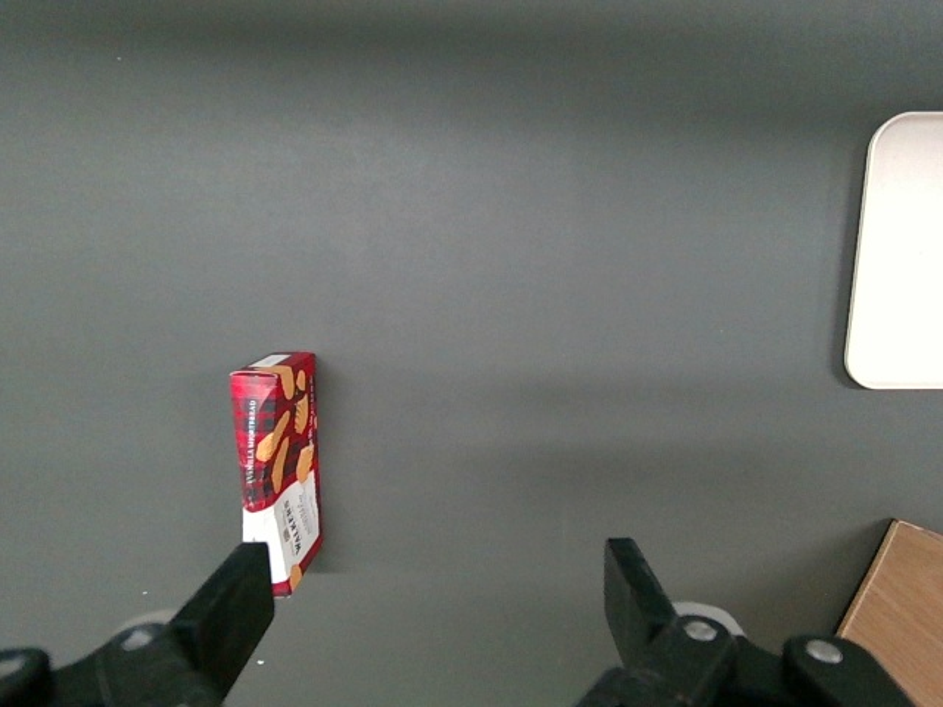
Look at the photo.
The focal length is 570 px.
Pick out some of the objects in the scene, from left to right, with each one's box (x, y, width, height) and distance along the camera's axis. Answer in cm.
red shortbread cookie box: [230, 352, 93, 245], 45.1 cm
brown wooden block: [838, 520, 105, 187], 53.7 cm
white rectangular tray: [846, 112, 97, 277], 55.1 cm

